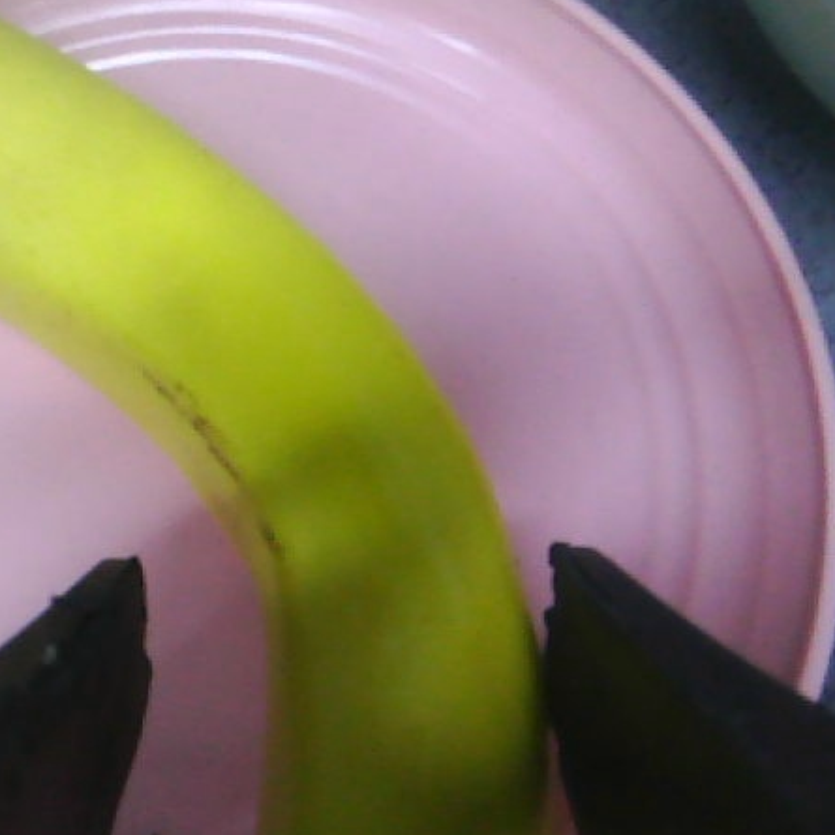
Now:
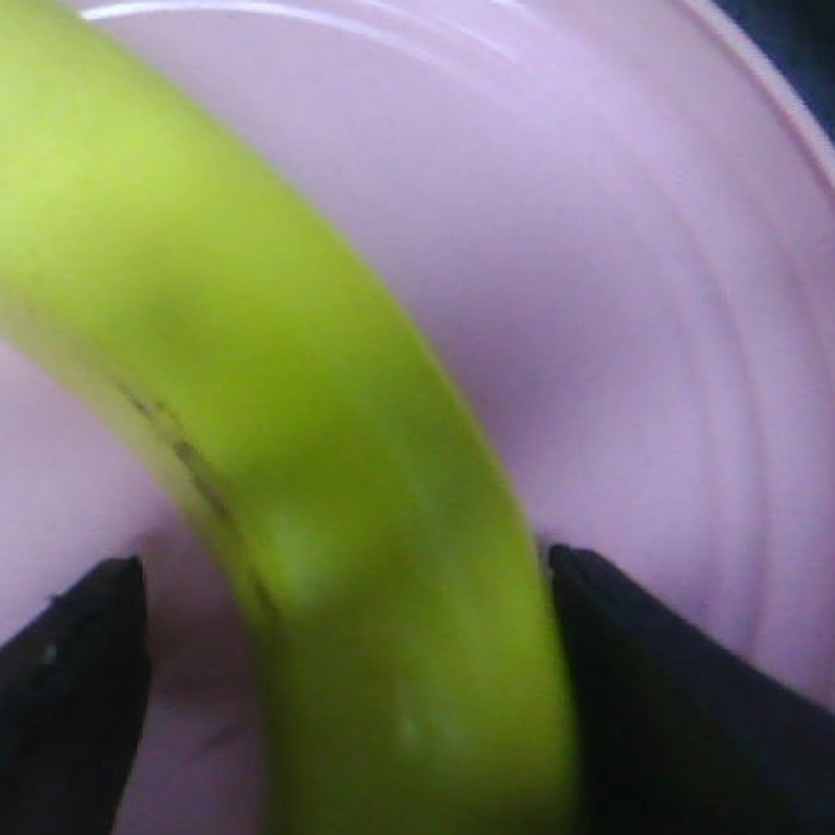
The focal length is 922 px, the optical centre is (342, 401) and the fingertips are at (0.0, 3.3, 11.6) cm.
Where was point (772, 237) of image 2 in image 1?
[705, 259]
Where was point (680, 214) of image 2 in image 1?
[626, 236]
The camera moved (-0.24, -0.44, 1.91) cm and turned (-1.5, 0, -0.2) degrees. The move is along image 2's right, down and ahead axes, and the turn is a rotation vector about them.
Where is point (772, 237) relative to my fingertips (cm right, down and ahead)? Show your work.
In image 1: (705, 259)
Lens distortion: small
Corrected for the turn = (705, 259) rotated by (1.5, 0, 0.2) degrees = (707, 235)
Shift in x = 707 − 772 = -65 px
Pixels from centre = 707 − 342 = 365 px
Depth = (focal length × move right − pixels from centre × move ahead) / shift = (922 × (-0.24) − 365 × 1.91) / (-65) = (-221.28 − 697.15) / (-65) = -918.43 / (-65) = 14.1 cm
Right of the camera = (x − centre x) × depth / focal length = (772 − 342) × 14.1 / 922 = 6.6 cm
Down from the camera = (y − centre y) × depth / focal length = (237 − 401) × 14.1 / 922 = -2.5 cm
From the fingertips = (right, down, depth) − fingertips = (6.6, -2.5, 14.1) − (0.0, 3.3, 11.6) = (6.6, -5.8, 2.5) cm
Between the fingers? no
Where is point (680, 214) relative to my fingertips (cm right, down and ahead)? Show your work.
In image 1: (626, 236)
Lens distortion: small
Corrected for the turn = (626, 236) rotated by (1.5, 0, 0.2) degrees = (628, 212)
Shift in x = 628 − 680 = -52 px
Pixels from centre = 628 − 342 = 286 px
Depth = (focal length × move right − pixels from centre × move ahead) / shift = (922 × (-0.24) − 286 × 1.91) / (-52) = (-221.28 − 546.26) / (-52) = -767.54 / (-52) = 14.8 cm
Right of the camera = (x − centre x) × depth / focal length = (680 − 342) × 14.8 / 922 = 5.4 cm
Down from the camera = (y − centre y) × depth / focal length = (214 − 401) × 14.8 / 922 = -3.0 cm
From the fingertips = (right, down, depth) − fingertips = (5.4, -3.0, 14.8) − (0.0, 3.3, 11.6) = (5.4, -6.3, 3.2) cm
Between the fingers? no
